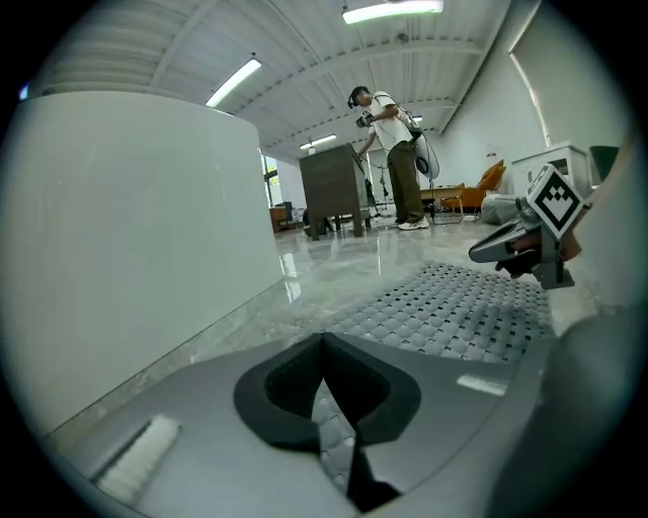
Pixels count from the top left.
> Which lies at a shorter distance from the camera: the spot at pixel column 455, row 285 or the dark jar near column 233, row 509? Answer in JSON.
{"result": null}
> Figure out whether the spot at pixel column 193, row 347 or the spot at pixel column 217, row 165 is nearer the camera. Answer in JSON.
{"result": "spot at pixel column 193, row 347"}
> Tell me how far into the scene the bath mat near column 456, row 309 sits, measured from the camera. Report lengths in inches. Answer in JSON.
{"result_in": 9.0}
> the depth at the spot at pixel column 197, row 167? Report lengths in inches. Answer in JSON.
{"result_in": 10.2}
